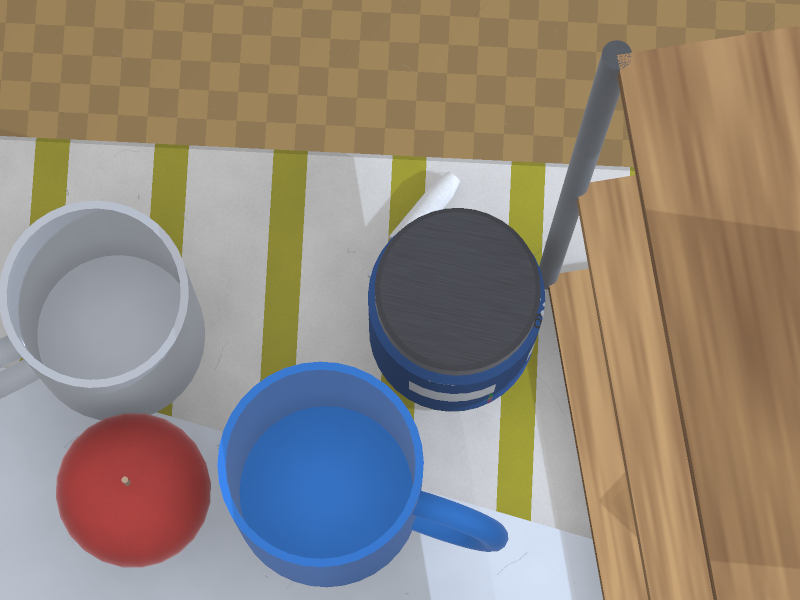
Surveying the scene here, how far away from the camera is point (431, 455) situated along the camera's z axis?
1.139 meters

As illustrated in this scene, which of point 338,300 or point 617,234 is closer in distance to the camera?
point 617,234

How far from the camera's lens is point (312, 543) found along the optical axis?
1128 millimetres

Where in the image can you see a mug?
(334,477)

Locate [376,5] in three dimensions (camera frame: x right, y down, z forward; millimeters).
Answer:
(-18, -223, 2139)

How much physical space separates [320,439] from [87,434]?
0.097 metres

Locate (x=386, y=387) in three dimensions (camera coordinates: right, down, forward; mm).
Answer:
(-5, 32, 1038)

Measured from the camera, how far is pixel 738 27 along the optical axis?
7.012 feet

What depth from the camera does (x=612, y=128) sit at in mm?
2123

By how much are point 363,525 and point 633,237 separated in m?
0.218

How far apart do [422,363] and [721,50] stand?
27.6 centimetres

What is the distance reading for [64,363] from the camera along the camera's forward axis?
1140 millimetres

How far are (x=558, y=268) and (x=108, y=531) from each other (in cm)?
20.3

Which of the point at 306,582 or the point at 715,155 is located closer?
the point at 715,155

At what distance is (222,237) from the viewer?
1154 millimetres

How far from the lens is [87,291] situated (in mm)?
1145

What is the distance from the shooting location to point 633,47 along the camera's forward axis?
2134mm
